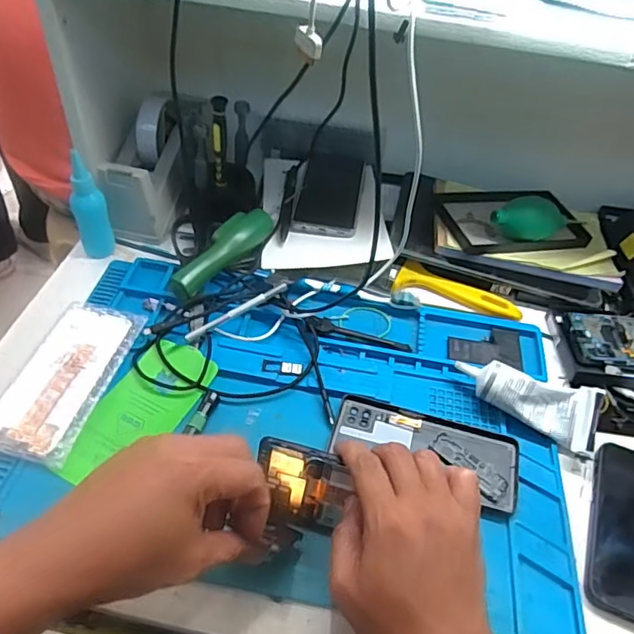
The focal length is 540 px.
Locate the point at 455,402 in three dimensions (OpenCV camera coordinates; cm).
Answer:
(13.2, 8.2, 52.0)

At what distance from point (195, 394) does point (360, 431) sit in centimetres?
15.5

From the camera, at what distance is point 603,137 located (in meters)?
0.716

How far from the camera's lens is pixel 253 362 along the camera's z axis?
52.6cm

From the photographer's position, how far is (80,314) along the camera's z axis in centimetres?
55.6

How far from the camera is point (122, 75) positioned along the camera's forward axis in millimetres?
625

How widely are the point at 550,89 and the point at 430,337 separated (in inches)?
15.63

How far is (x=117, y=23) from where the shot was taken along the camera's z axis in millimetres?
590

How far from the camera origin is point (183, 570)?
1.001 feet

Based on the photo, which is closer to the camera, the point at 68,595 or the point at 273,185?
the point at 68,595

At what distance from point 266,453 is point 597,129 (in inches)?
24.10

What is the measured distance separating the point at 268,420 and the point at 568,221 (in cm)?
45.0

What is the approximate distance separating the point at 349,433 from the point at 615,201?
509 millimetres

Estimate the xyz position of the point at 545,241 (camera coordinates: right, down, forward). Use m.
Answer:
(0.265, -0.087, 0.638)

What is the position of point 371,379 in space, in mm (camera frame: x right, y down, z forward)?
(53, 61, 523)

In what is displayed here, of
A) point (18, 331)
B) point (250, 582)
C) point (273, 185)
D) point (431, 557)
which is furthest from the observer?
point (273, 185)

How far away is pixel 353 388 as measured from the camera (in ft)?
1.681

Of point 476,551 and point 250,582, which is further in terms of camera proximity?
point 250,582

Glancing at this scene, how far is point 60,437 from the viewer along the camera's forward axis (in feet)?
1.485

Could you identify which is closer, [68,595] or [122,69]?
[68,595]

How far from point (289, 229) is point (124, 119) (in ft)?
0.772

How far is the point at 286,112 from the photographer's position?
714 millimetres

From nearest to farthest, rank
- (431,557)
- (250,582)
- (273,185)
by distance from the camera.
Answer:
(431,557) < (250,582) < (273,185)
